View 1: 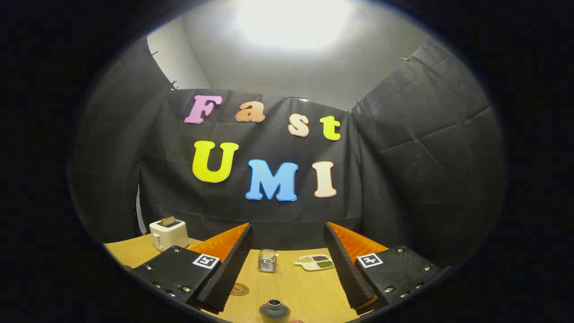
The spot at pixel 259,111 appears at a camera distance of 104.8 cm.
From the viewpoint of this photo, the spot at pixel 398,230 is 54.4 cm away.
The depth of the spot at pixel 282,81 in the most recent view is 192.4 cm.
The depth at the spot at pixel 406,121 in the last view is 59.6 cm.
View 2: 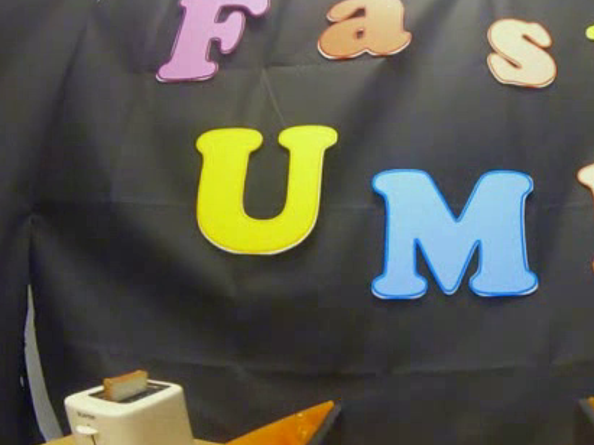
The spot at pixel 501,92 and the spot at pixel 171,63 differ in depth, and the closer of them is the spot at pixel 501,92.
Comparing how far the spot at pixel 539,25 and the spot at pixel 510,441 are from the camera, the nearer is the spot at pixel 510,441.
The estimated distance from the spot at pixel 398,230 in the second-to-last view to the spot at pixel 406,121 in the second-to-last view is 68.5 cm.
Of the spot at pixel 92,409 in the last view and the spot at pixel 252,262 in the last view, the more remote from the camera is the spot at pixel 252,262 in the last view.
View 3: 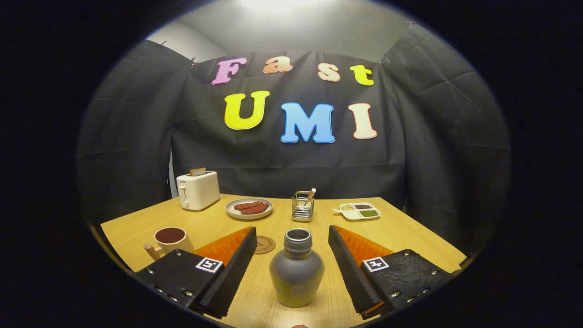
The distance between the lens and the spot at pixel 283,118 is 86.4 cm.
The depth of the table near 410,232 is 32.0 cm.
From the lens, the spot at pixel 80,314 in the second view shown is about 115.0 cm away.
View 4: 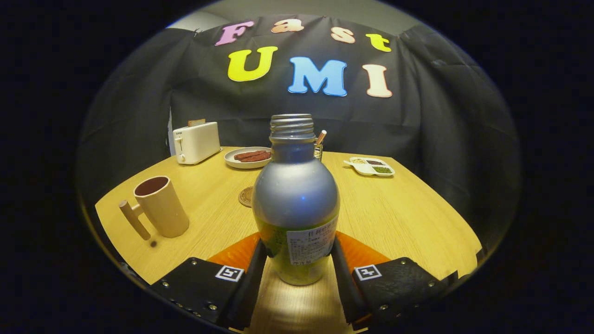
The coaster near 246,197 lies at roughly 32.0 cm from the camera.
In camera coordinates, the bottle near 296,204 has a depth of 8.1 cm.
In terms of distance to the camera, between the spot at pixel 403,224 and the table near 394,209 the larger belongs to the table near 394,209.
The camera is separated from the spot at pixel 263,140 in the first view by 98.4 cm.
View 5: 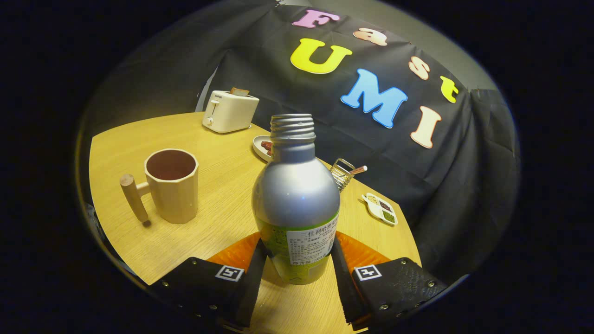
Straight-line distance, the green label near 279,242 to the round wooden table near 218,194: 24.5 cm.
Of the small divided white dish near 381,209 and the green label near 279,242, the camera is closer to the green label.
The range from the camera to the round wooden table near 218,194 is 28.0 cm.
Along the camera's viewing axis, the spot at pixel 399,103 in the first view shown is 63.6 cm out.
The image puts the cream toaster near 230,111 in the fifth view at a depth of 45.9 cm.
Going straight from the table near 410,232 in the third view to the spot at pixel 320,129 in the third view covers 75.3 cm.
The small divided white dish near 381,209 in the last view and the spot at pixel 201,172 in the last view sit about 56.6 cm from each other.
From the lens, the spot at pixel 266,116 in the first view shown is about 104.0 cm away.
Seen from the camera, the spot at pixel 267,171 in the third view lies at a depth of 90.4 cm.
